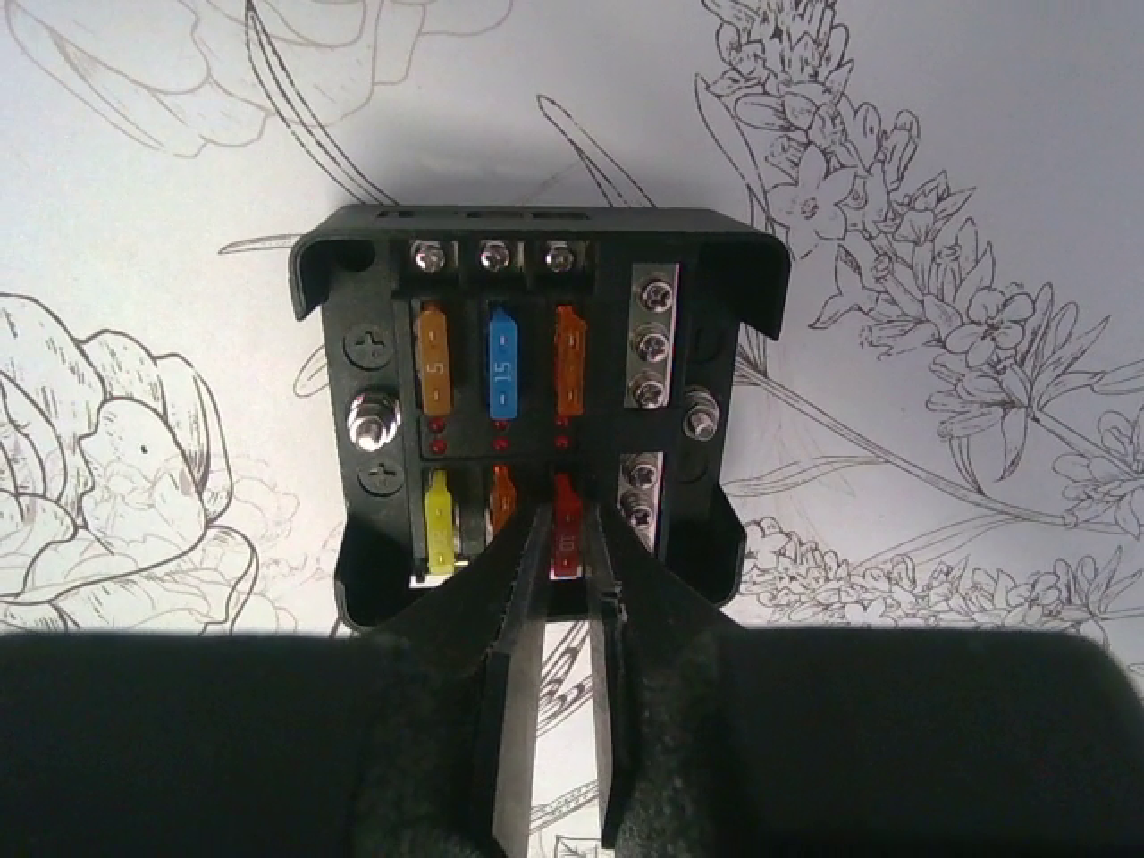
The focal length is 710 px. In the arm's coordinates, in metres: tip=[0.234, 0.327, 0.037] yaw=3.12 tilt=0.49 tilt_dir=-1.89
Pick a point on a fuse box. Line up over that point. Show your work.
Fuse box: pixel (526, 356)
Spot straight below the gripper: (550, 518)
Error right in the image ≈ -0.004 m
Error up in the image ≈ 0.036 m
Image right, in the arm's axes = (cos(yaw), sin(yaw)) = (cos(3.12), sin(3.12)) = (-1.000, 0.022)
Image up, in the arm's axes = (-sin(yaw), cos(yaw)) = (-0.022, -1.000)
Move = error right × image right + error up × image up = -0.004 × (-1.000, 0.022) + 0.036 × (-0.022, -1.000) = (0.003, -0.036) m
Target = tip + move = (0.234, 0.327) + (0.003, -0.036) = (0.237, 0.291) m
Distance to move = √(0.003² + (-0.036)²) = 0.036 m
Lined up already (within 0.02 m)? 0.036 ≥ 0.02, so no
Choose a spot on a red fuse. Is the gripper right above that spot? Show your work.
Red fuse: pixel (565, 510)
Spot straight below the gripper: (550, 518)
Error right in the image ≈ 0.003 m
Error up in the image ≈ 0.003 m
Image right, in the arm's axes = (cos(yaw), sin(yaw)) = (cos(3.12), sin(3.12)) = (-1.000, 0.022)
Image up, in the arm's axes = (-sin(yaw), cos(yaw)) = (-0.022, -1.000)
Move = error right × image right + error up × image up = 0.003 × (-1.000, 0.022) + 0.003 × (-0.022, -1.000) = (-0.003, -0.003) m
Target = tip + move = (0.234, 0.327) + (-0.003, -0.003) = (0.231, 0.324) m
Distance to move = √((-0.003)² + (-0.003)²) = 0.004 m
Lined up (within 0.02 m)? 0.004 < 0.02, so yes
